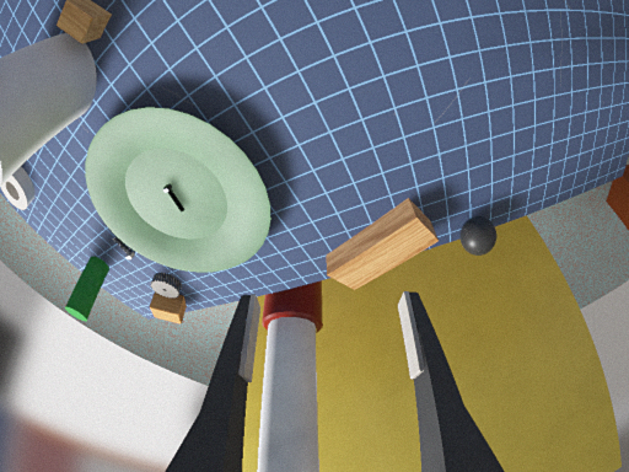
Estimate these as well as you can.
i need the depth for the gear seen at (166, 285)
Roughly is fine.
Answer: 31 cm, roughly.
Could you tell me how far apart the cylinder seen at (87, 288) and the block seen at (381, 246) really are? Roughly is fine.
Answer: Around 37 cm, point to point.
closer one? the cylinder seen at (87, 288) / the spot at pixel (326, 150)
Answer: The spot at pixel (326, 150) is the nearer one.
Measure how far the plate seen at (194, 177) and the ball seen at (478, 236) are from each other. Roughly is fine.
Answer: Somewhere around 26 cm.
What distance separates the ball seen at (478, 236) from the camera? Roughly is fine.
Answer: Depth: 22 cm.
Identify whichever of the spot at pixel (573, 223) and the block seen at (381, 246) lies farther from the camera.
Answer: The spot at pixel (573, 223) is deeper.
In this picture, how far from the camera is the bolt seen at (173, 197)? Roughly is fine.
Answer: Estimated at 21 cm.
